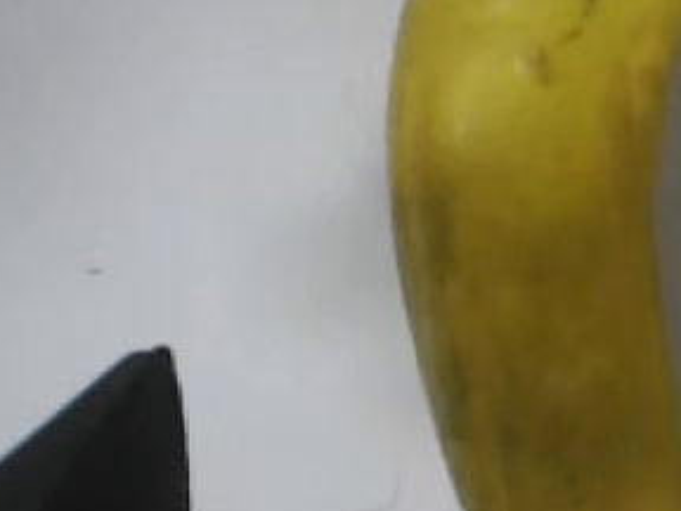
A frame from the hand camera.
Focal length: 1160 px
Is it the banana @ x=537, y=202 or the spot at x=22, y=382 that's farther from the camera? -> the spot at x=22, y=382
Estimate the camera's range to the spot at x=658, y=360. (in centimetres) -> Roughly 14.1 centimetres from the viewpoint.
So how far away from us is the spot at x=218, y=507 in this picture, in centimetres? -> About 20.6 centimetres.
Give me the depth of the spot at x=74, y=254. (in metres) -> About 0.199 metres from the camera.
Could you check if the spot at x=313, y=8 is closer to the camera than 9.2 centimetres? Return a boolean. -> false
